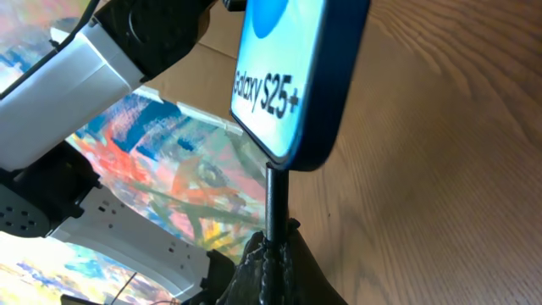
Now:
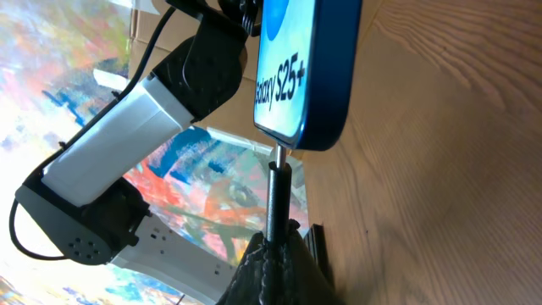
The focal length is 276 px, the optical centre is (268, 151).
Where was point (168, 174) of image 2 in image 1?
[135, 149]
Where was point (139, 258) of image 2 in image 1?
[83, 232]
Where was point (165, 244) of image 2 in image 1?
[115, 218]
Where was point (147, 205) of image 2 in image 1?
[97, 176]
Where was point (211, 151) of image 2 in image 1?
[180, 127]
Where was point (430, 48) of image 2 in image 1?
[406, 33]
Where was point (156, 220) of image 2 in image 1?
[106, 193]
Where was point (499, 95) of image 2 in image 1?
[466, 82]
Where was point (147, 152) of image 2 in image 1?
[88, 115]
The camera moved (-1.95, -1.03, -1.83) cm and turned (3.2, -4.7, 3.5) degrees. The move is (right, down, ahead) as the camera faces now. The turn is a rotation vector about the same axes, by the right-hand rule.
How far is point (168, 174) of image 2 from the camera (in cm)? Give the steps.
In image 1: (135, 149)
Lens distortion: small
With the camera's turn undone = (135, 149) rotated by (-3.2, 4.7, -3.5) degrees = (162, 171)
Shift in x = 162 - 168 = -6 px, too small to triangulate
Depth: about 106.4 cm
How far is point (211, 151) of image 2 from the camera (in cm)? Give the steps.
In image 1: (180, 127)
Lens distortion: small
With the camera's turn undone = (180, 127) rotated by (-3.2, 4.7, -3.5) degrees = (204, 147)
Shift in x = 204 - 211 = -7 px, too small to triangulate
Depth: about 98.5 cm
